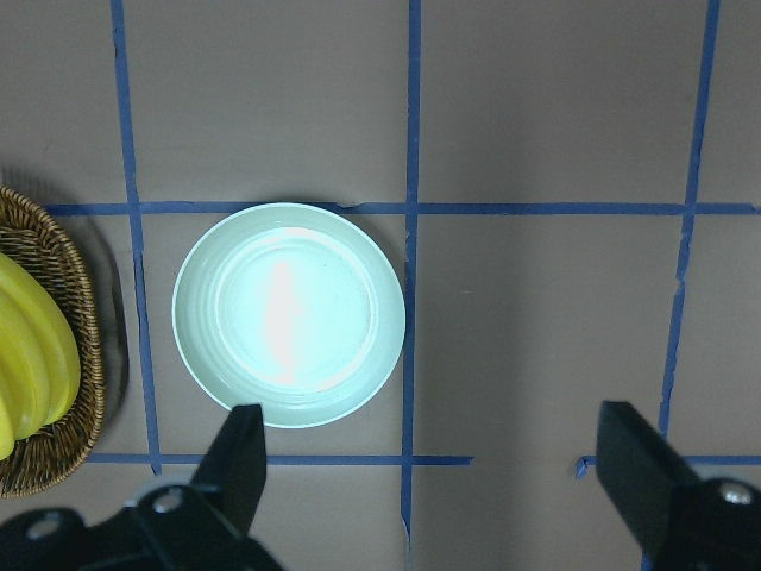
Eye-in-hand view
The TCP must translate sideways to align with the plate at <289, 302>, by 10.6 centimetres to the left.
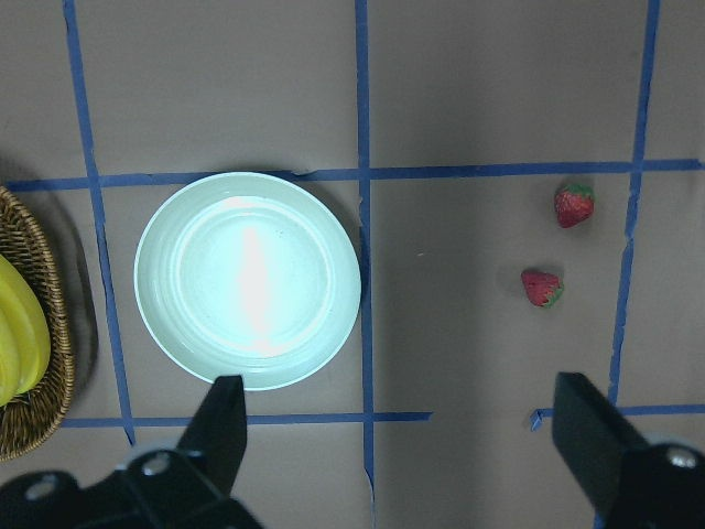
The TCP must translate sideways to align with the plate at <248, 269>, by 12.0 centimetres to the left.
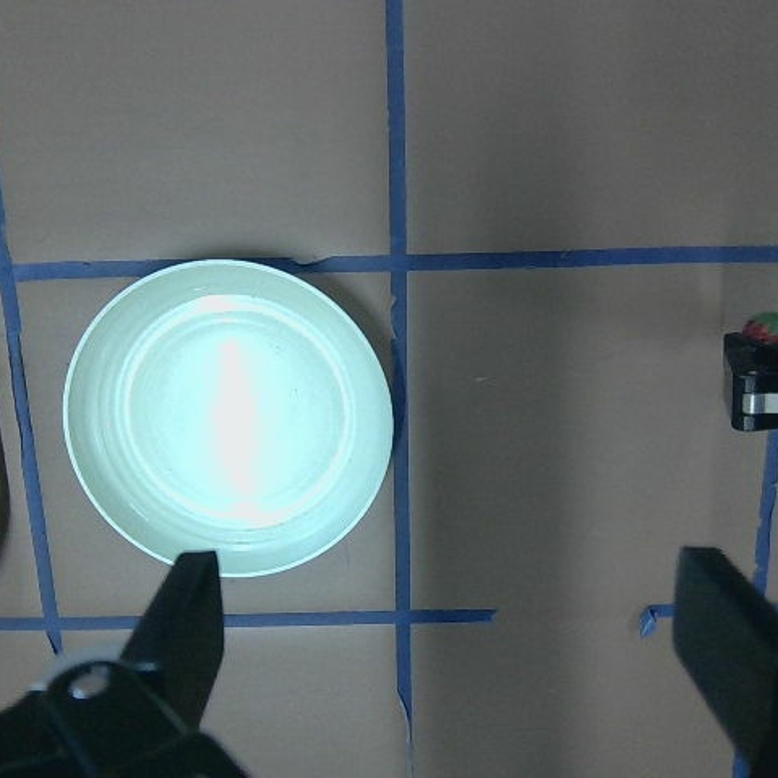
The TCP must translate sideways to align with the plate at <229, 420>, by 12.0 centimetres to the left.
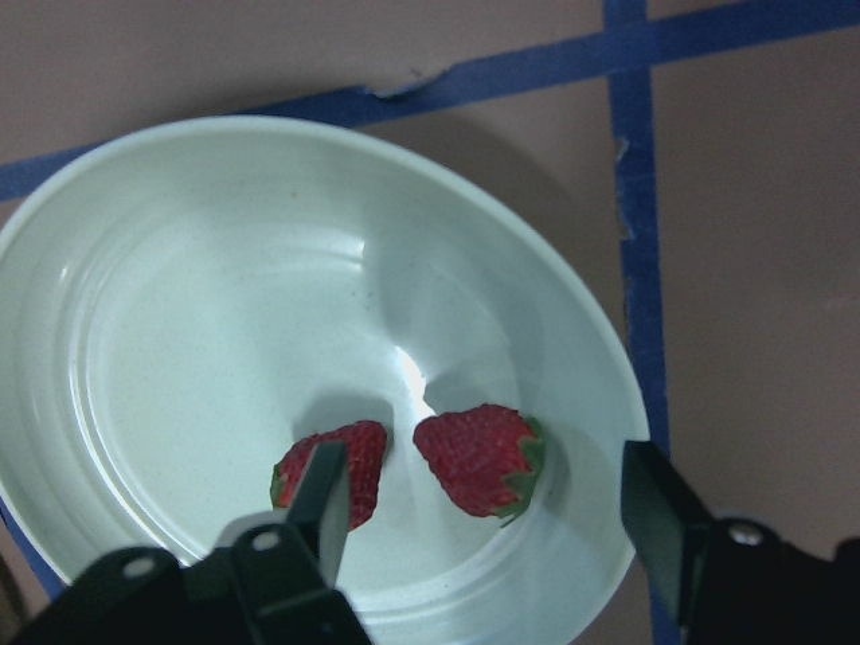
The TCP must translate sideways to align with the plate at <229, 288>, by 7.1 centimetres to the left.
